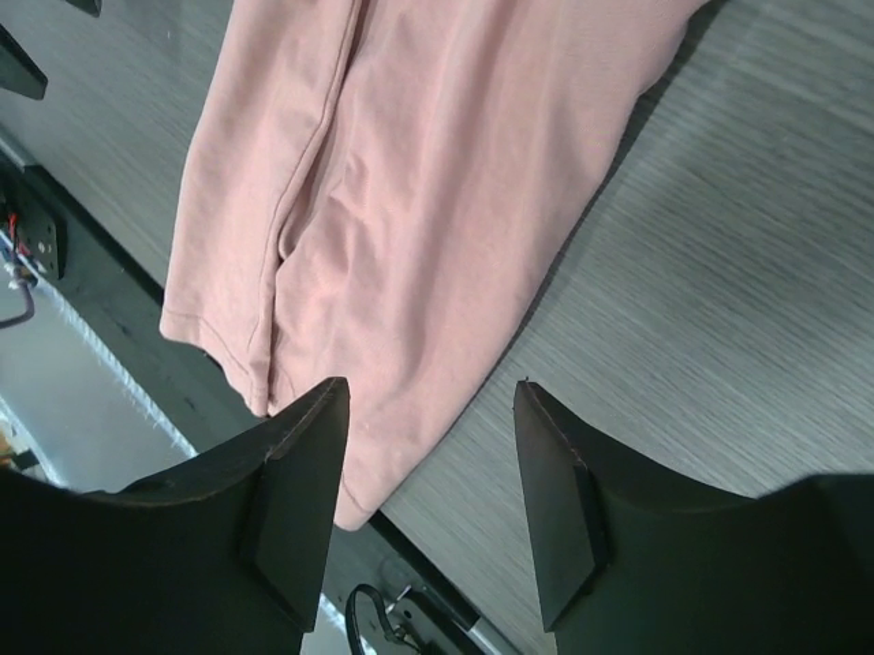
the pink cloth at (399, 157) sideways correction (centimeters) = left: 1.4
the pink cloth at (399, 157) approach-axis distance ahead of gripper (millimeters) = 111
